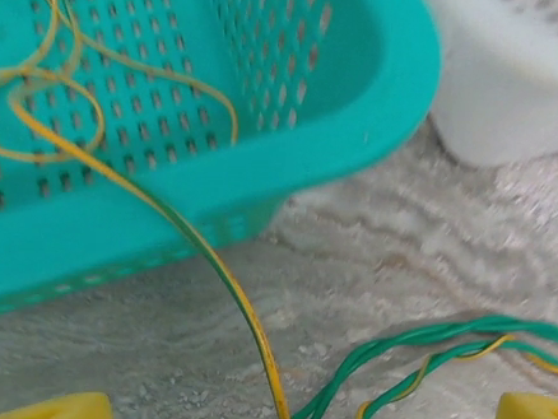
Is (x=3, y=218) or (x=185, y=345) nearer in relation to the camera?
(x=3, y=218)

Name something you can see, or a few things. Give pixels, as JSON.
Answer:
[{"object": "green cables", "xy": [398, 339]}]

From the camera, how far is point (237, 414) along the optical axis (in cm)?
17.2

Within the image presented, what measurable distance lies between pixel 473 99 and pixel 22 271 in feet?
0.45

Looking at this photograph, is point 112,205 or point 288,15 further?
point 288,15

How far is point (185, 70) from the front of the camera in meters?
0.23

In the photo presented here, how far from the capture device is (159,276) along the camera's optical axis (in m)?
0.20

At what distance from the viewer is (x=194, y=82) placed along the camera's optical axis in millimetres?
228

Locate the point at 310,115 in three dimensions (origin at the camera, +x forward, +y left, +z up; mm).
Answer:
(154, -10, 29)

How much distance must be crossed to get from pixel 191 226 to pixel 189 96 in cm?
15.1

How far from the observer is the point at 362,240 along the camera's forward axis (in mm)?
200

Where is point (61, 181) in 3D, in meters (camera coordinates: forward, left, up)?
(0.212, 0.091, 0.012)

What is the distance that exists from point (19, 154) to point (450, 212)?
18.0 centimetres

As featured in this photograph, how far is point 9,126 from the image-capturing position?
221 mm

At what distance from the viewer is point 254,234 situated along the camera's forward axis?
196mm

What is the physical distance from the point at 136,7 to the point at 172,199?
19.5 centimetres

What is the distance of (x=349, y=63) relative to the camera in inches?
4.84

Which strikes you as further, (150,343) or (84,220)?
(150,343)
